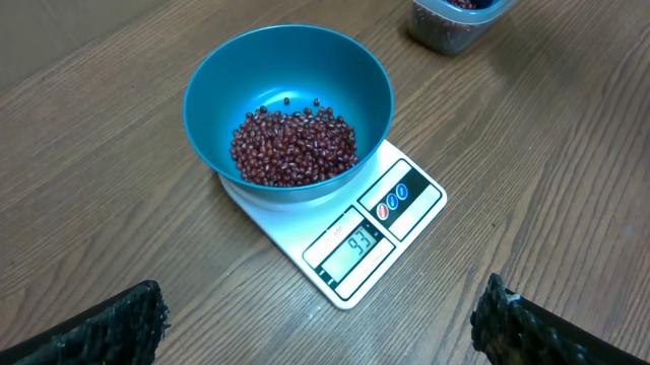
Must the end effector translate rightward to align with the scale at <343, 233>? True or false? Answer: true
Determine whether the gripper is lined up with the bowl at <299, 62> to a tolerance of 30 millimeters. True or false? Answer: false
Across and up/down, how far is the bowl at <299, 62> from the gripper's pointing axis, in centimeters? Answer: The in-plane displacement from the gripper axis to the bowl at <299, 62> amounts to 2.7 centimeters left and 3.6 centimeters up.
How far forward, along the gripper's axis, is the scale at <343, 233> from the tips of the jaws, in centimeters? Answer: Close to 17.6 centimeters.
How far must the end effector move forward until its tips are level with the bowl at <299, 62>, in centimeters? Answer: 27.4 centimeters along the approach axis.
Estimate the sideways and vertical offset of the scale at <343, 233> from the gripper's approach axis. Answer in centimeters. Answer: The gripper should go 1.6 centimeters right and 9.9 centimeters down.
